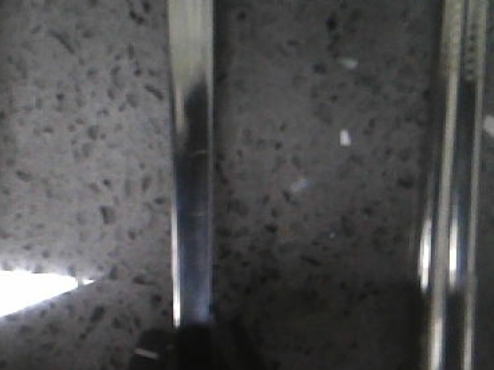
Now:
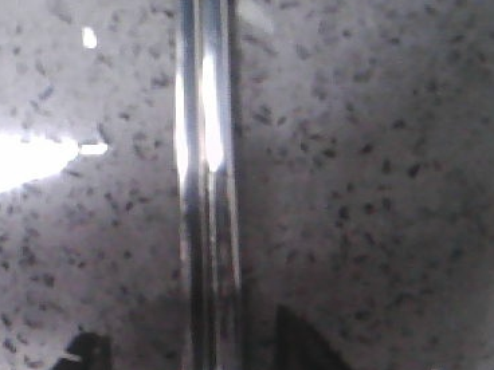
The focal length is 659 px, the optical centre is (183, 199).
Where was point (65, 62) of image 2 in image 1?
[319, 157]
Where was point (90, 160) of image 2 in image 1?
[330, 250]
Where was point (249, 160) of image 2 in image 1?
[481, 262]
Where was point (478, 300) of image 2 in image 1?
out of view
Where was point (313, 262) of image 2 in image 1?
out of view
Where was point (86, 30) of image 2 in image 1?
[343, 132]
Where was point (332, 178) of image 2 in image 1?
out of view
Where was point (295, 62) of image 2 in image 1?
out of view
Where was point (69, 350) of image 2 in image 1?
on the gripper
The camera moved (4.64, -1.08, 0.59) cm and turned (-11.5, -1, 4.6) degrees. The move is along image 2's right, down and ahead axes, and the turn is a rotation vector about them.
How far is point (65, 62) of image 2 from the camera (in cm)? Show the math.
Match in image 1: (319, 157)
Lens distortion: small
With the camera's turn undone = (319, 157) rotated by (11.5, 1, -4.6) degrees = (327, 8)
Disparity in x = 327 - 65 = 262 px
Pixels from centre = 327 - 183 = 144 px
Depth = (focal length * move right - pixels from centre * move ahead) / disparity = (659 * 4.64 - 144 * 0.59) / 262 = (3057.76 - 84.96) / 262 = 2972.8 / 262 = 11.3 cm
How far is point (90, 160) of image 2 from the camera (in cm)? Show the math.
Match in image 1: (330, 250)
Lens distortion: small
With the camera's turn undone = (330, 250) rotated by (11.5, 1, -4.6) degrees = (341, 105)
Disparity in x = 341 - 90 = 251 px
Pixels from centre = 341 - 183 = 158 px
Depth = (focal length * move right - pixels from centre * move ahead) / disparity = (659 * 4.64 - 158 * 0.59) / 251 = (3057.76 - 93.22) / 251 = 2964.54 / 251 = 11.8 cm
